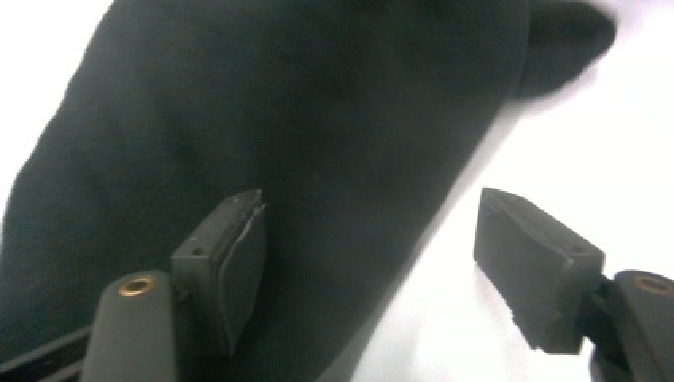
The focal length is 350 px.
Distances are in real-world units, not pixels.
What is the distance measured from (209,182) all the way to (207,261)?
0.051 meters

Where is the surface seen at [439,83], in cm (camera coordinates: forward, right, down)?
(14.2, 4.2, -4.4)

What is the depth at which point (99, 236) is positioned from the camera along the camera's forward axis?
96mm

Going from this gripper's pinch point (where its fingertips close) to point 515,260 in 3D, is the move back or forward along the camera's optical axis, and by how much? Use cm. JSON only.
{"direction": "back", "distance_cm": 3.6}

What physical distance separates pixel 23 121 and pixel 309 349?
0.609ft

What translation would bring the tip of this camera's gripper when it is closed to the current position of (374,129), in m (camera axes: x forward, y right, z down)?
(0.015, 0.004, -0.030)

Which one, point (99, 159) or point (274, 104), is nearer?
point (99, 159)

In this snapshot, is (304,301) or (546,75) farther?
(546,75)

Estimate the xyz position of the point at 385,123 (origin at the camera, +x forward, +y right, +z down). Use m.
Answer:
(0.130, 0.018, -0.025)

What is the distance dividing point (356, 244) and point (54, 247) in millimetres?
85

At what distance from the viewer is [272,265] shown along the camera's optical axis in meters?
0.103

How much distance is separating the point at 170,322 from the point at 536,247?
0.071m

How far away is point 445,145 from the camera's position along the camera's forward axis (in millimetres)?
131

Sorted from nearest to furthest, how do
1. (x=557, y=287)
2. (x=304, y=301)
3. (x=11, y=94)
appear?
1. (x=557, y=287)
2. (x=304, y=301)
3. (x=11, y=94)

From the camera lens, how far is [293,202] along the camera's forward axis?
0.370 feet

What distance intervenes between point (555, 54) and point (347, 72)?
9.6 cm

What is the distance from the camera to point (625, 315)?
0.186 feet

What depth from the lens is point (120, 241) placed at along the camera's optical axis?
9.7cm

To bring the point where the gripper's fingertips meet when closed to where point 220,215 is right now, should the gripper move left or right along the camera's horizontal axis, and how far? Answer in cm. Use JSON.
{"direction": "left", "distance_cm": 3.9}

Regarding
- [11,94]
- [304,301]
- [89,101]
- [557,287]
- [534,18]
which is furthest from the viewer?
[11,94]

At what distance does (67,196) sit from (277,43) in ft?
0.292

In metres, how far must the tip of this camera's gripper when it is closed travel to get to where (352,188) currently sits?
0.010

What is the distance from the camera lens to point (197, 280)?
69 mm

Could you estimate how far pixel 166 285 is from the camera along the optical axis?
65 mm

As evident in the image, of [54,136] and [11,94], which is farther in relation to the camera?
[11,94]

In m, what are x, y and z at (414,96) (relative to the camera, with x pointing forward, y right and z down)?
(0.138, 0.031, -0.038)

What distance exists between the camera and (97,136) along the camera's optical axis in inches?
4.49
